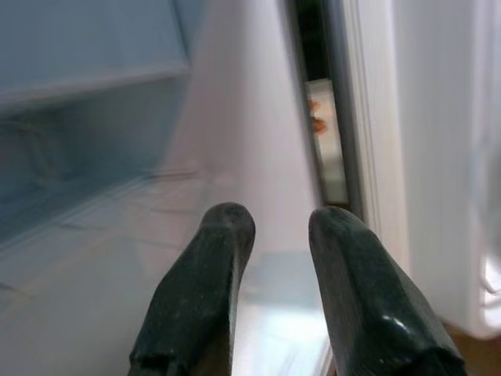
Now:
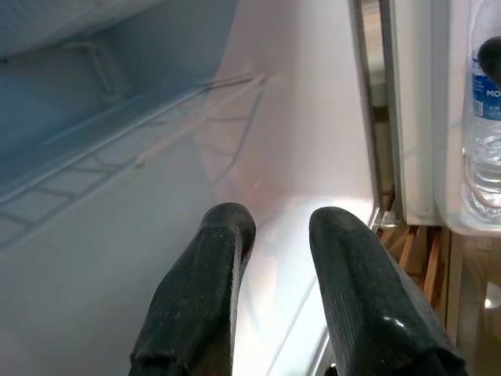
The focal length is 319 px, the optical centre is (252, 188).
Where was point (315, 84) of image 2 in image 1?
[260, 183]
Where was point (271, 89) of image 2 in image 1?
[215, 184]
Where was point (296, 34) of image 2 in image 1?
[239, 133]
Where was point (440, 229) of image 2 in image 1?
hidden
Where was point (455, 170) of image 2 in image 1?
hidden
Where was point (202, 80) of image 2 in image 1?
[146, 169]
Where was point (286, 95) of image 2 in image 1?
[231, 191]
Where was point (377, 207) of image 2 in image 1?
hidden
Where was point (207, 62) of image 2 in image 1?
[151, 151]
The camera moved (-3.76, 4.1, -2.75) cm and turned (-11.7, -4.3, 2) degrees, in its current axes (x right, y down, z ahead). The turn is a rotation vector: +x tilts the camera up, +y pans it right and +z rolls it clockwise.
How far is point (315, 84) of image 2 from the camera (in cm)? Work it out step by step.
Match in image 1: (260, 183)
Lens distortion: small
Without the rotation = (260, 183) rotated by (11.7, 4.3, -2) degrees = (283, 116)
Parallax in x = 283 − 315 = -32 px
Pixels from centre = 283 − 252 = 31 px
Depth = (focal length × move right − pixels from centre × move ahead) ÷ parallax = (319 × (-3.76) − 31 × (-2.75)) ÷ (-32) = (-1199.44 − (-85.25)) ÷ (-32) = -1114.19 ÷ (-32) = 34.8 cm
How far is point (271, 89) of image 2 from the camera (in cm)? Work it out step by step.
Match in image 1: (215, 184)
Lens distortion: small
Without the rotation = (215, 184) rotated by (11.7, 4.3, -2) degrees = (237, 119)
Parallax in x = 237 − 271 = -34 px
Pixels from centre = 237 − 252 = -15 px
Depth = (focal length × move right − pixels from centre × move ahead) ÷ parallax = (319 × (-3.76) − (-15) × (-2.75)) ÷ (-34) = (-1199.44 − 41.25) ÷ (-34) = -1240.69 ÷ (-34) = 36.5 cm
